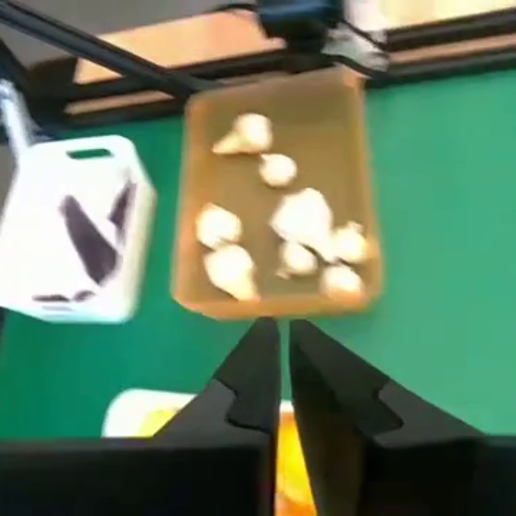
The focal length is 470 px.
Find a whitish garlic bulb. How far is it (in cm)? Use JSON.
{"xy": [248, 138], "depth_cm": 52.7}
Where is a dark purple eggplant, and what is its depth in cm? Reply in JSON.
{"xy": [99, 257], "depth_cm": 47.3}
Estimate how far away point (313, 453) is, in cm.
8.5
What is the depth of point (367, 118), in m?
0.54
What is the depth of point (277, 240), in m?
0.50
